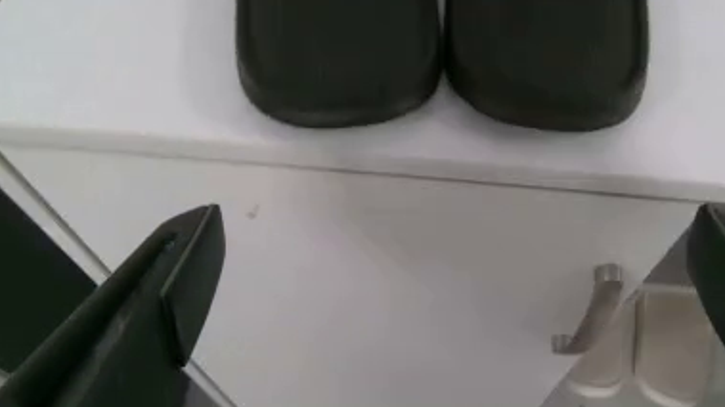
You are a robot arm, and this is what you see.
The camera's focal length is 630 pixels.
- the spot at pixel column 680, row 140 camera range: 267 mm
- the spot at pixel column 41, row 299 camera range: 616 mm
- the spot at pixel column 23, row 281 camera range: 595 mm
